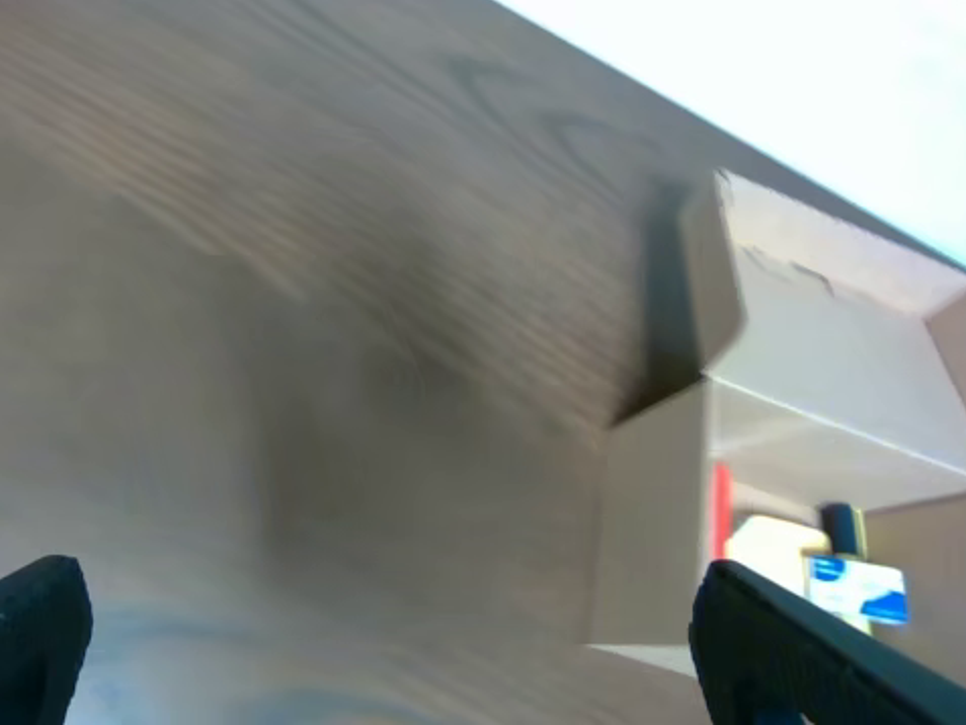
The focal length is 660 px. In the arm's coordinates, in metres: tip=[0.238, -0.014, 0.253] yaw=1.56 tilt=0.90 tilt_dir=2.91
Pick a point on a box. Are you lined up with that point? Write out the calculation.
Box: pixel (855, 401)
Going straight down, the gripper lands at: (237, 631)
Offset right in the picture ≈ 0.321 m
Offset up in the picture ≈ 0.121 m
Picture right, in the arm's axes = (cos(yaw), sin(yaw)) = (cos(1.56), sin(1.56)) = (0.011, 1.000)
Picture up, in the arm's axes = (-sin(yaw), cos(yaw)) = (-1.000, 0.011)
Move = offset right × picture right + offset up × picture up = 0.321 × (0.011, 1.000) + 0.121 × (-1.000, 0.011) = (-0.117, 0.322) m
New position = tip + move = (0.238, -0.014) + (-0.117, 0.322) = (0.121, 0.308) m
Distance to move = √((-0.117)² + 0.322²) = 0.343 m
Lined up (within 0.02 m)? 0.343 ≥ 0.02, so no
